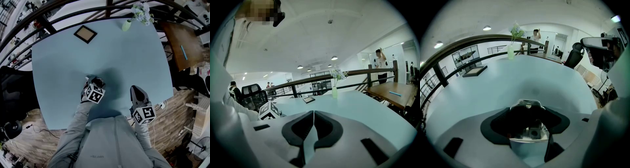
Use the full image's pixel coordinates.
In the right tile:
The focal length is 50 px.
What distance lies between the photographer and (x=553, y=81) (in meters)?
0.20

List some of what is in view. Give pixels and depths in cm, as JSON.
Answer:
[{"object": "table", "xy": [518, 82], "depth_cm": 17.9}]

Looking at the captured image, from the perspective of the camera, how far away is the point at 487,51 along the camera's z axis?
3.76 meters

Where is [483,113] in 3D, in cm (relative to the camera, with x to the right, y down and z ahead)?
(-9.7, 6.9, 8.4)

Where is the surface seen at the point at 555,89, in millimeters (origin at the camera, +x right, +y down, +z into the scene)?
(107, 18, 159)

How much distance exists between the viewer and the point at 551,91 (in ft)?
0.49

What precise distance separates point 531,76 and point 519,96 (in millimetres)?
116

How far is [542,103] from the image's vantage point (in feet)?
0.38

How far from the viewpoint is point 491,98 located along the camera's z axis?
0.393 feet

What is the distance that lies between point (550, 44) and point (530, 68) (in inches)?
176.52

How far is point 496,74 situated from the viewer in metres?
0.22

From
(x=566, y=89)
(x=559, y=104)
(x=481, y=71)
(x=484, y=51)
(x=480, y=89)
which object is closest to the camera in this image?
(x=559, y=104)

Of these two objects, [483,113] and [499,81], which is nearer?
[483,113]

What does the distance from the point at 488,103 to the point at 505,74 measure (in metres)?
0.14

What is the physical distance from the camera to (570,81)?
204 millimetres

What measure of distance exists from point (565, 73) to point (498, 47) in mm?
5014

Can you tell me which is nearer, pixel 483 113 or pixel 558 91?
pixel 483 113

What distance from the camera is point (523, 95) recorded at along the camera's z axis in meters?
0.13
